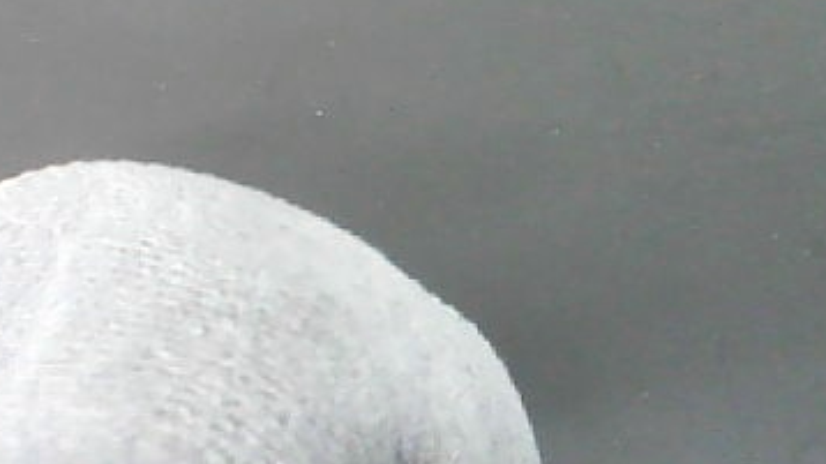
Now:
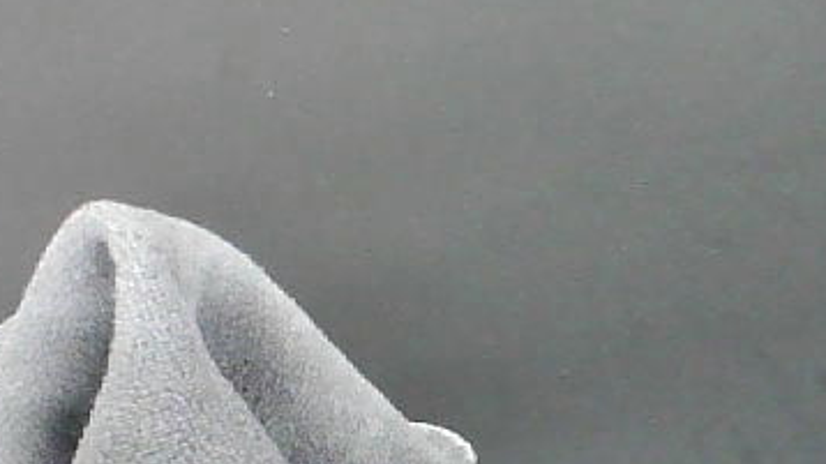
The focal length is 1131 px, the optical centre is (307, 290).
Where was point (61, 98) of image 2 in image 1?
[106, 132]
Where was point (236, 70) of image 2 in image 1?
[284, 89]
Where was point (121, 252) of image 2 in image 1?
moved
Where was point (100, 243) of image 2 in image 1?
moved
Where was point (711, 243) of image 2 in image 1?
[803, 244]
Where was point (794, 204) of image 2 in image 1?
out of view
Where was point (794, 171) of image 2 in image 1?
out of view
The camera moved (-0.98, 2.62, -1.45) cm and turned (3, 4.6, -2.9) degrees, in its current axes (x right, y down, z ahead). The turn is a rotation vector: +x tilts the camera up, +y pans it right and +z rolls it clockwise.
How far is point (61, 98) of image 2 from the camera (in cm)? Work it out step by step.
Same point in image 1: (106, 132)
Lens distortion: small
Corrected for the turn = (106, 132) rotated by (-3, -4.6, 2.9) degrees = (19, 177)
Shift in y = 177 - 98 = 79 px
Pixels from centre = 177 - 290 = -113 px
Depth = (focal length * move down - pixels from centre * move ahead) / shift = (1131 * 2.62 - (-113) * (-1.45)) / 79 = (2963.22 - 163.85) / 79 = 2799.37 / 79 = 35.4 cm
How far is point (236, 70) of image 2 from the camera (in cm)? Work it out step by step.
Same point in image 1: (284, 89)
Lens distortion: small
Corrected for the turn = (284, 89) rotated by (-3, -4.6, 2.9) degrees = (202, 146)
Shift in y = 146 - 70 = 76 px
Pixels from centre = 146 - 290 = -144 px
Depth = (focal length * move down - pixels from centre * move ahead) / shift = (1131 * 2.62 - (-144) * (-1.45)) / 76 = (2963.22 - 208.8) / 76 = 2754.42 / 76 = 36.2 cm
